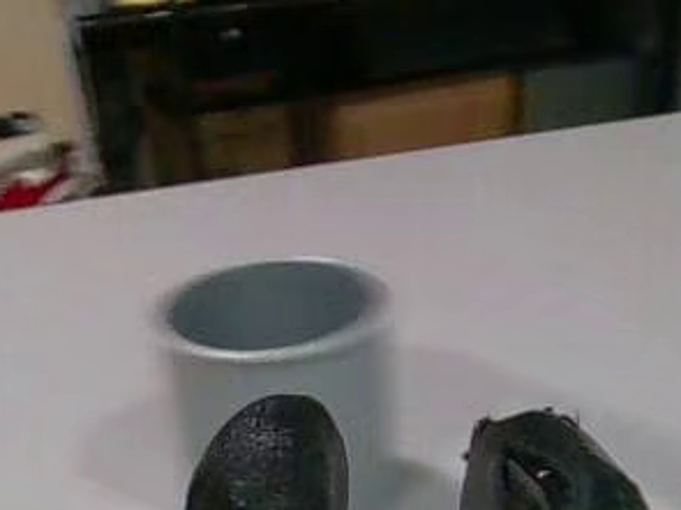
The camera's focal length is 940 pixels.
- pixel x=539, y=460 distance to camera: 0.080 m
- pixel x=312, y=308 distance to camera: 0.356 m
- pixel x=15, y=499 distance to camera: 0.367 m
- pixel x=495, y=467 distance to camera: 0.085 m
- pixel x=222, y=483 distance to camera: 0.076 m
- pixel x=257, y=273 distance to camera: 0.357 m
